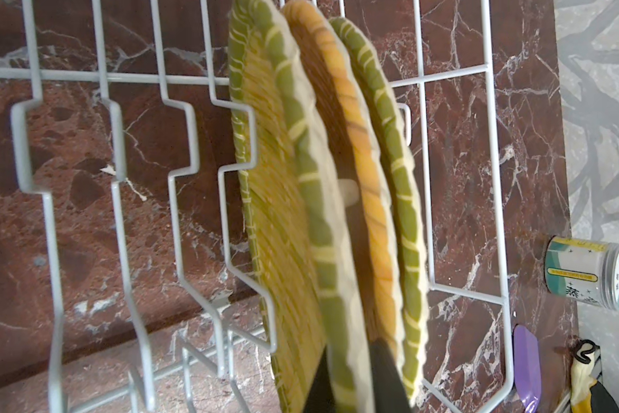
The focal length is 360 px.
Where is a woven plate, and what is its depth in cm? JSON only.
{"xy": [330, 75], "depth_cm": 10.7}
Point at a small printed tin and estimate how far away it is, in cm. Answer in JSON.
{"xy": [587, 267], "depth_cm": 48.2}
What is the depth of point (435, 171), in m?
0.372
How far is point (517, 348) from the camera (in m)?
0.458
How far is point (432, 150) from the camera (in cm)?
37.0
